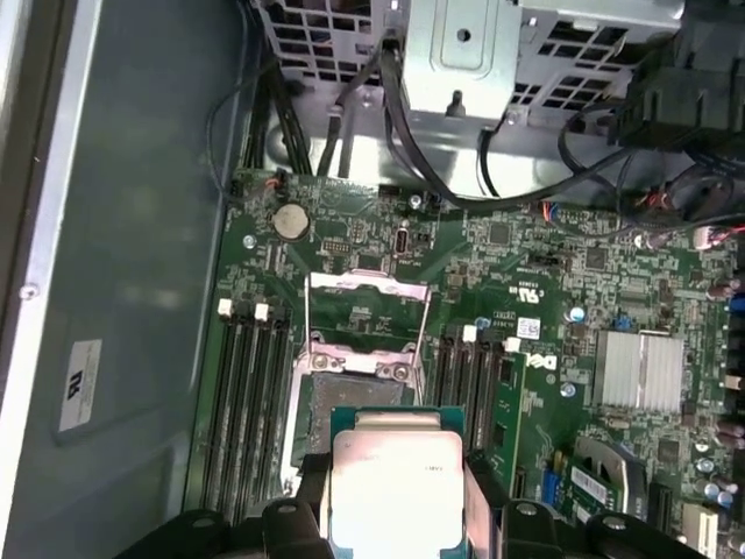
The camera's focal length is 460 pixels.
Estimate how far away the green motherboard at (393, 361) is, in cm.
26.7
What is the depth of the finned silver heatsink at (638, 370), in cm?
24.6
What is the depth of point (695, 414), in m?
0.264
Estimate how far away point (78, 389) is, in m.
0.156
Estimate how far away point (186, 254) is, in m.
0.232
